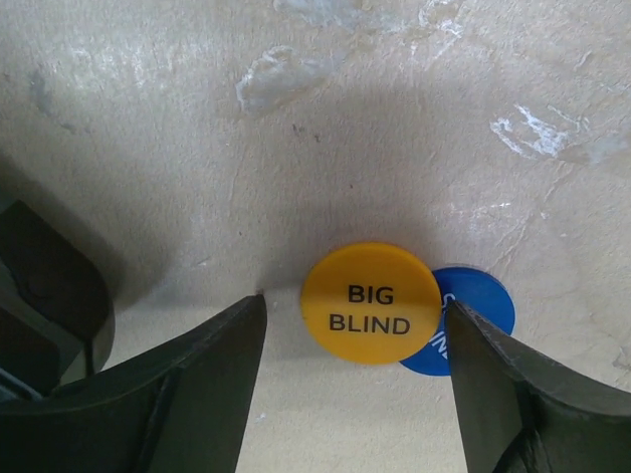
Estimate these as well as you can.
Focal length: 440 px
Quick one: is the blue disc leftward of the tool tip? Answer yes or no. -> No.
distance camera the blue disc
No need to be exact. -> Roughly 15 centimeters from the viewpoint.
